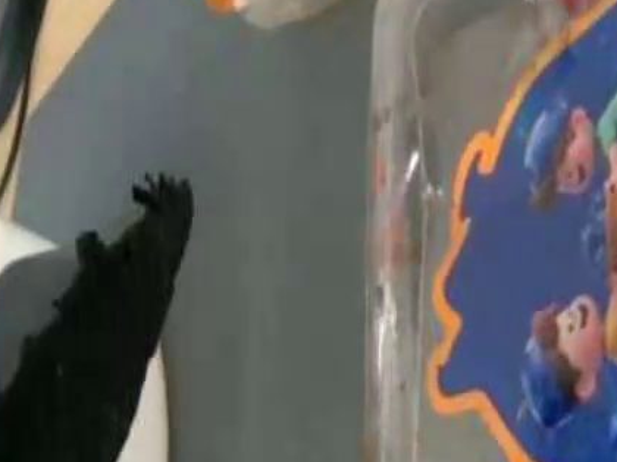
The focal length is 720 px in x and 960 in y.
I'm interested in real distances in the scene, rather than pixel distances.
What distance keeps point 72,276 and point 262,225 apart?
17.9cm

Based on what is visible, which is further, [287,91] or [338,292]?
[287,91]

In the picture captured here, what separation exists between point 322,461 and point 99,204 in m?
0.260

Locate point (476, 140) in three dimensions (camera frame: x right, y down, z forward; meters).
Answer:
(0.033, -0.014, 0.138)

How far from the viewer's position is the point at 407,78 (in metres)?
0.163

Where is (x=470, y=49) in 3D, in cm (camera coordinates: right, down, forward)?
(3.4, -2.9, 14.7)

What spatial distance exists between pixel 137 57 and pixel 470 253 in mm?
338

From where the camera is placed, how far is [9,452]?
0.081 m

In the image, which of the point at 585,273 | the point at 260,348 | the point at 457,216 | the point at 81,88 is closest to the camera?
the point at 585,273

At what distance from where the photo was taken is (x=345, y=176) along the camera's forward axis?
235 mm

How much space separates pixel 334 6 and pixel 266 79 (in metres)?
0.045

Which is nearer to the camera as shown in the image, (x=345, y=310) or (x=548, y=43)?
(x=548, y=43)

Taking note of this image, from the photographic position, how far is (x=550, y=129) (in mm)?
122

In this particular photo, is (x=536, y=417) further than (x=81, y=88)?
No

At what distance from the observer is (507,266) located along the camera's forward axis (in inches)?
4.86

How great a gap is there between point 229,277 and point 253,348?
0.105 ft

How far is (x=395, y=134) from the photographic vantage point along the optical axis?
0.537ft

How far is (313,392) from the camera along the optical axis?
0.230 metres

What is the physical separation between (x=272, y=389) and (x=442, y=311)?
124 millimetres

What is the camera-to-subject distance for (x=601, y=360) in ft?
0.338

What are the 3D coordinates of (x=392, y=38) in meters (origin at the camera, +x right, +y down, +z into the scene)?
(0.021, -0.035, 0.171)

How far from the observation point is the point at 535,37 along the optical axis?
13.1 centimetres

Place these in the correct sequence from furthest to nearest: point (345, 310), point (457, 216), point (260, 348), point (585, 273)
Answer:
point (260, 348)
point (345, 310)
point (457, 216)
point (585, 273)
